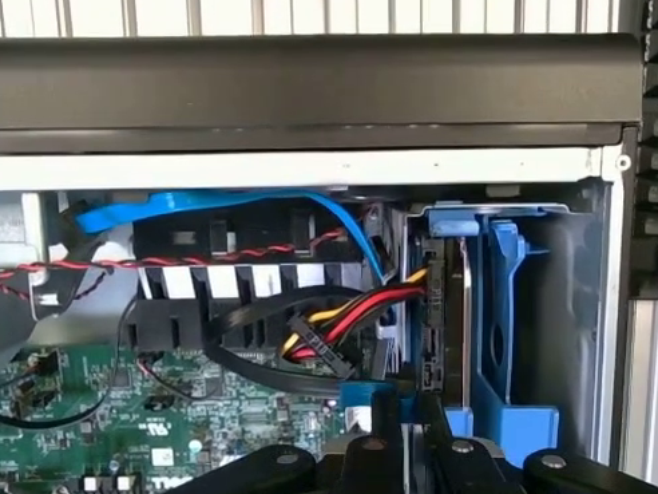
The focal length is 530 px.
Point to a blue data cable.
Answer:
[185, 201]

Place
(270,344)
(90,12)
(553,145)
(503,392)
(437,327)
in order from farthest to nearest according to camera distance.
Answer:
(90,12)
(270,344)
(503,392)
(437,327)
(553,145)

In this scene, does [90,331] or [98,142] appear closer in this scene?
[98,142]

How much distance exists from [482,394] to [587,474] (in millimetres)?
125

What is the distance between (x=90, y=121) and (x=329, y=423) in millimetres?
241

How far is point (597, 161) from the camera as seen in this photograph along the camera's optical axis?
0.546 feet

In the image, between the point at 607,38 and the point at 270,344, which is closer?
the point at 607,38

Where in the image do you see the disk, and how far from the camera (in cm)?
(435, 338), 19.3 cm

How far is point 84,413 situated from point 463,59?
0.306m

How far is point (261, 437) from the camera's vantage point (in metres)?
0.343

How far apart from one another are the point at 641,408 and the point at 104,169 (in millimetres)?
372

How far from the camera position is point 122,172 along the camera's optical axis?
0.567 ft

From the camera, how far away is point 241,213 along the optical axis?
238 millimetres

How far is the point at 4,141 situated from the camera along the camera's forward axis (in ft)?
0.567

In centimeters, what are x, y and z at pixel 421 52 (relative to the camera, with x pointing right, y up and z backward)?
(2.9, 6.1, -16.5)

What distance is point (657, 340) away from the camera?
0.348 meters

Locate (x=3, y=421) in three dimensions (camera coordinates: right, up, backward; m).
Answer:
(-0.194, -0.104, -0.322)

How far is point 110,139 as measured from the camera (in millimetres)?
171

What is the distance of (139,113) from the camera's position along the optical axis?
0.553 ft
